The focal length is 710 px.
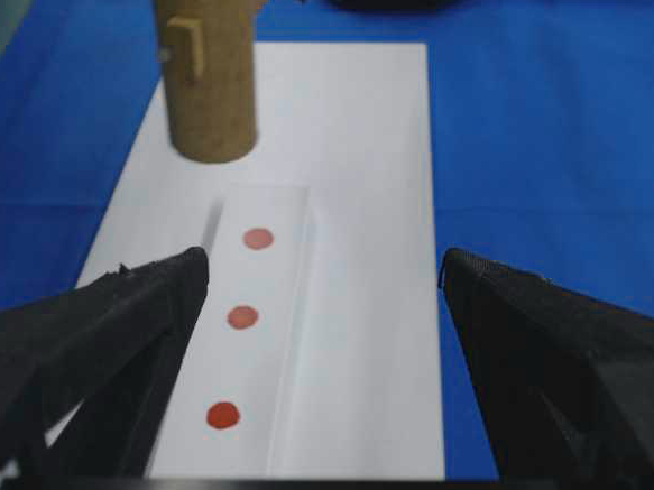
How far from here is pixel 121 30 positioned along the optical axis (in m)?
0.635

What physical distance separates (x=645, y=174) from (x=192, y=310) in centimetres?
41.6

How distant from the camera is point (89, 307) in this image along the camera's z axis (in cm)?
11.6

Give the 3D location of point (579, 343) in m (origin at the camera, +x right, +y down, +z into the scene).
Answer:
(0.035, 0.014, 0.100)

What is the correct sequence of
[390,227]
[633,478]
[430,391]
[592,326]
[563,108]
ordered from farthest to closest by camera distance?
[563,108] → [390,227] → [430,391] → [592,326] → [633,478]

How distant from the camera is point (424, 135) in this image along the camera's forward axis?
1.704ft

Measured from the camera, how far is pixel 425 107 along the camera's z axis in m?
0.542

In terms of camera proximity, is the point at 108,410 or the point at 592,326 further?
the point at 108,410

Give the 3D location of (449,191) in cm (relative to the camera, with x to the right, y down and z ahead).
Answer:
(8.2, -3.6, 47.9)

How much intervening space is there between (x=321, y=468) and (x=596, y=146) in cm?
30.9

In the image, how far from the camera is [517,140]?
514mm

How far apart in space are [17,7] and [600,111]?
515mm

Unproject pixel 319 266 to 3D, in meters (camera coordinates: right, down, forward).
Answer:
(-0.005, 0.013, 0.435)

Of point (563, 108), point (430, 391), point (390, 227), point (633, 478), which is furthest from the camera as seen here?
point (563, 108)

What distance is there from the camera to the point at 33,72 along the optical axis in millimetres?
593

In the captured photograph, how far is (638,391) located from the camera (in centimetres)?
8.9

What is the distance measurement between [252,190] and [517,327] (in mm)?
357

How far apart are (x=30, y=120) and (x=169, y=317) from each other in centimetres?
46.5

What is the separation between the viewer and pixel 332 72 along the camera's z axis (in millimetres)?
578

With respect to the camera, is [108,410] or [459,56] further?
[459,56]

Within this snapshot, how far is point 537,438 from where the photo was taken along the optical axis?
0.416 feet

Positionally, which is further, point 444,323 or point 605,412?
point 444,323
